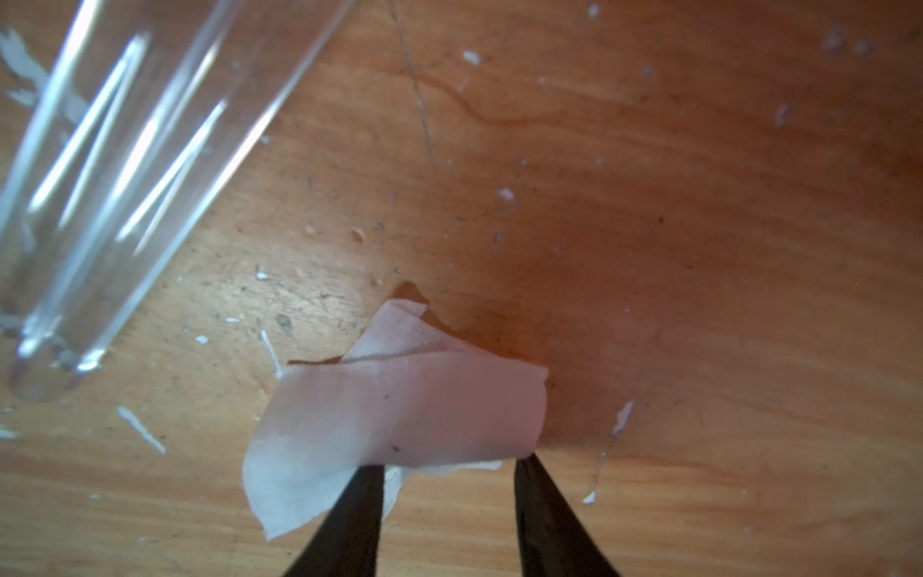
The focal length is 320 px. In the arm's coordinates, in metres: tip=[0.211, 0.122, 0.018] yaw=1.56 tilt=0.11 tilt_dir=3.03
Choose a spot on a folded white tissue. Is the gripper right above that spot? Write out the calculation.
Folded white tissue: pixel (399, 408)
Where the gripper would land: (453, 440)
Gap right in the picture ≈ -0.014 m
Gap up in the picture ≈ 0.021 m
Picture right, in the arm's axes = (cos(yaw), sin(yaw)) = (cos(1.56), sin(1.56)) = (0.011, 1.000)
Picture up, in the arm's axes = (-sin(yaw), cos(yaw)) = (-1.000, 0.011)
Move = gap right · picture right + gap up · picture up = -0.014 · (0.011, 1.000) + 0.021 · (-1.000, 0.011) = (-0.021, -0.014) m
New position = tip + move = (0.211, 0.122) + (-0.021, -0.014) = (0.190, 0.108) m
Length of the move = √((-0.021)² + (-0.014)²) = 0.025 m
Lined up (within 0.02 m)? 0.025 ≥ 0.02, so no
